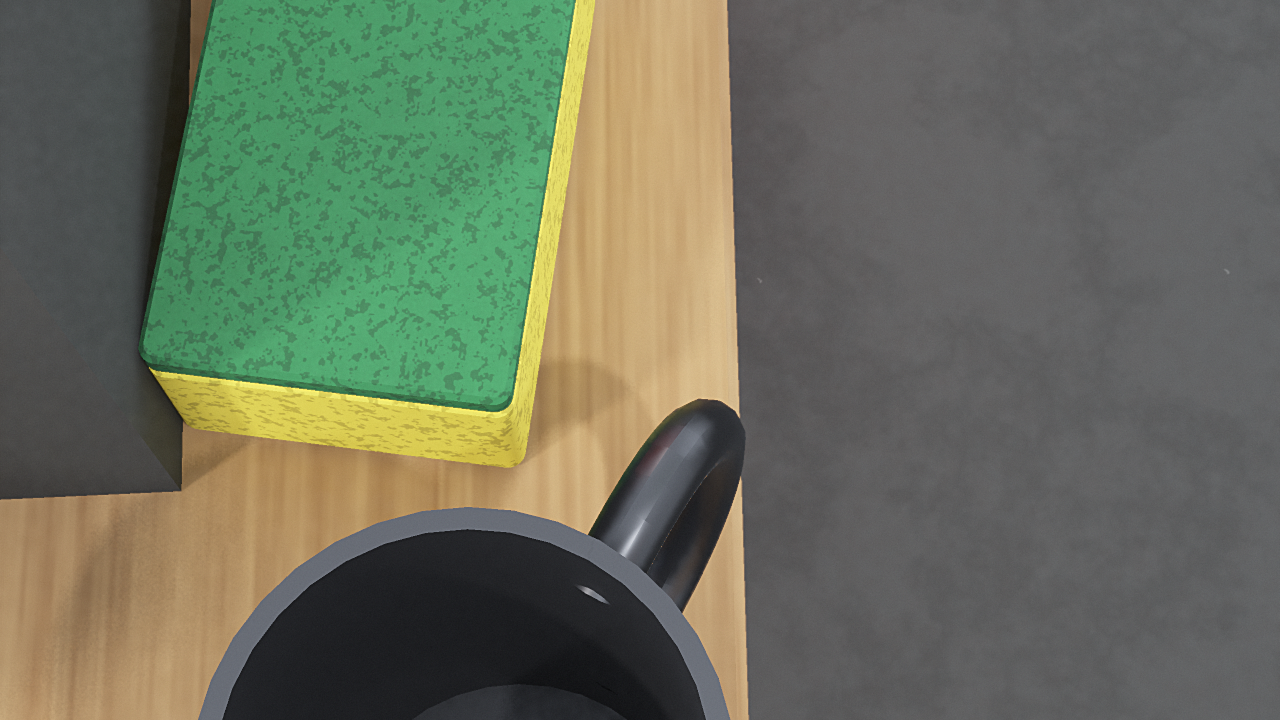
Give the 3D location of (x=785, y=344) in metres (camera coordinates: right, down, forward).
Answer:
(0.078, -0.008, 1.265)

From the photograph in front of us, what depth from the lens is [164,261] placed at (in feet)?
1.295

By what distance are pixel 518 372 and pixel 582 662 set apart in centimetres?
5.1

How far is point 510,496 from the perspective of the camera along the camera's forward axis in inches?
16.62

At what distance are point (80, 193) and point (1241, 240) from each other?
1012 millimetres

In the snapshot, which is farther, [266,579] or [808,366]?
[808,366]

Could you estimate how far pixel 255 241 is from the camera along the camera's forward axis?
15.58 inches

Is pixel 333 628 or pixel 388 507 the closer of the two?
pixel 333 628

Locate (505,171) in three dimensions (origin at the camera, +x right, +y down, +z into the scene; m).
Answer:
(-0.023, -0.032, 0.399)

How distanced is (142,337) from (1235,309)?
0.965 m

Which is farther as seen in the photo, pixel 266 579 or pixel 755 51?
pixel 755 51

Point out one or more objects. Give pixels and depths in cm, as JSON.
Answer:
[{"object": "mug", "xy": [505, 606], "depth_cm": 34.9}]

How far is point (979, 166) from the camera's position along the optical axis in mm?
1296

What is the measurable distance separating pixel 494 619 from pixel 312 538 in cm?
7.2

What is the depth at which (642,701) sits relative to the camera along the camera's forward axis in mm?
375

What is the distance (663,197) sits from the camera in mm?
440

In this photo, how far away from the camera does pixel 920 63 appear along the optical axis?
131.7 cm

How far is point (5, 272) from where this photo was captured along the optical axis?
0.318 m
